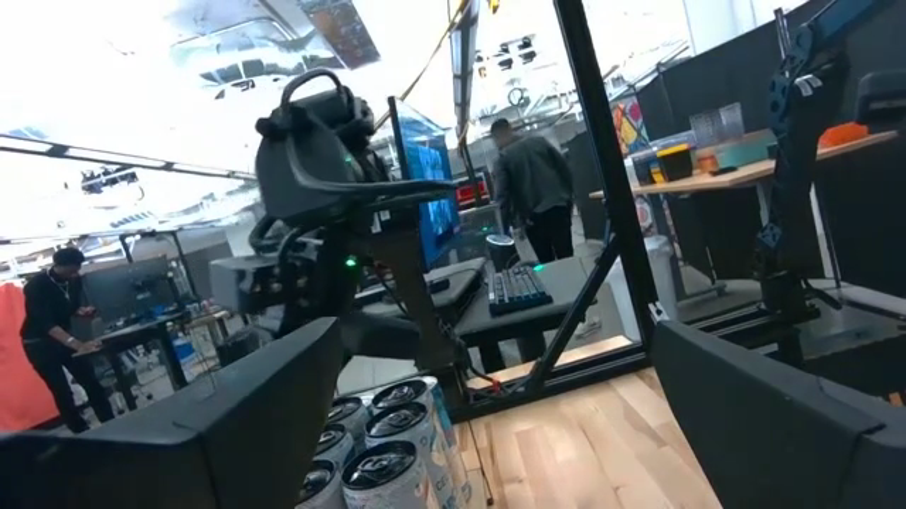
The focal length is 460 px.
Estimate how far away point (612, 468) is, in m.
0.554
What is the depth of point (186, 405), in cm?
6.5
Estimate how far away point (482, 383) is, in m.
0.902
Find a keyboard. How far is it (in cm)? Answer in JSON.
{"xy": [517, 291], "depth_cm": 118.9}
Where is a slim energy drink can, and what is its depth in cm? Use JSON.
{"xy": [385, 475], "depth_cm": 30.5}
